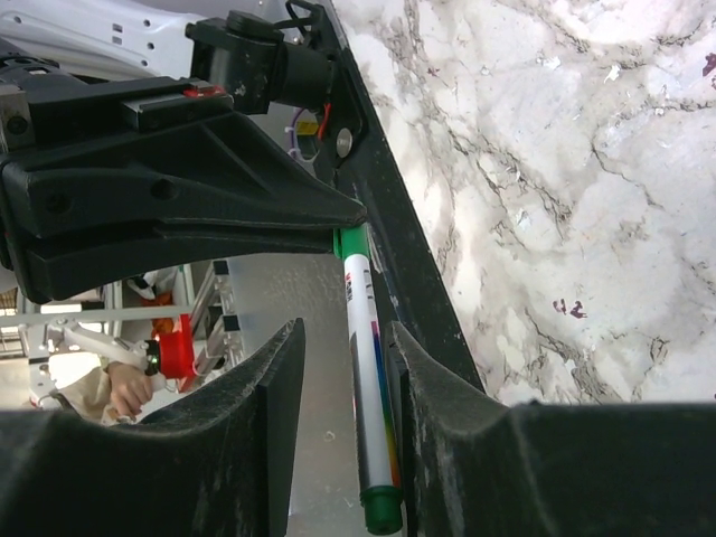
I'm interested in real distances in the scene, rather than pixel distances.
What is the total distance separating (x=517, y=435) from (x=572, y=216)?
25.5cm

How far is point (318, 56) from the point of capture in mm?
455

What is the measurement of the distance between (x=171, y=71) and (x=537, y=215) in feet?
1.124

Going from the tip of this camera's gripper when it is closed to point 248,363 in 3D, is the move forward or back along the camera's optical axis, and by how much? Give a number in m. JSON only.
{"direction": "back", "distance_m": 0.043}

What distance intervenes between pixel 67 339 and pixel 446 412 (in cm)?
118.1

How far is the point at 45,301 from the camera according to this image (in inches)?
6.39

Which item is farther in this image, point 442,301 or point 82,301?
point 82,301

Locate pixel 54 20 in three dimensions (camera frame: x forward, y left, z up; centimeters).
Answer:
(37.7, 26.7, 21.8)

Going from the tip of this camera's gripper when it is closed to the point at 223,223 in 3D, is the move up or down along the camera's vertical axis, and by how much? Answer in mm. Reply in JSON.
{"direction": "up", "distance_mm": 38}

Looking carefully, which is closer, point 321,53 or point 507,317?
point 507,317

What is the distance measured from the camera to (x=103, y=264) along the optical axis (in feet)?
0.527

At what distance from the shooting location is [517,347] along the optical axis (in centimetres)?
29.4

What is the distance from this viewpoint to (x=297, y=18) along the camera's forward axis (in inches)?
20.21

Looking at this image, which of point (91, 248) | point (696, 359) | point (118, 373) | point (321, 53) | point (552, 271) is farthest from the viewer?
point (118, 373)

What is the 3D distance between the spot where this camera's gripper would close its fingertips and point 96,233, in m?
0.097

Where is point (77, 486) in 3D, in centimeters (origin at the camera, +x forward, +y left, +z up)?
(3.7, 2.4, -1.9)

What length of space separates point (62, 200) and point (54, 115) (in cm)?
3.3

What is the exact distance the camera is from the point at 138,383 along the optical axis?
976 millimetres

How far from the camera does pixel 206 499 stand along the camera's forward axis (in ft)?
0.199

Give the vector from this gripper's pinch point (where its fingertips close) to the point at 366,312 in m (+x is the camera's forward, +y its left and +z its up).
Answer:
(0.001, -0.008, 0.005)

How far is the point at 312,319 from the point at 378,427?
1.432 feet

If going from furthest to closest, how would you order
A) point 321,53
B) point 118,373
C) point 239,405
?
point 118,373
point 321,53
point 239,405

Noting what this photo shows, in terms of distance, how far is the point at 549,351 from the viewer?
273 mm

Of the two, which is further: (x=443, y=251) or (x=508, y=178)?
(x=443, y=251)

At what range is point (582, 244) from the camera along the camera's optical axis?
254 mm

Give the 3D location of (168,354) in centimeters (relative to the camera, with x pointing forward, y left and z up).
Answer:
(98.9, 43.8, -18.7)

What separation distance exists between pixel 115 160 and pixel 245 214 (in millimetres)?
48
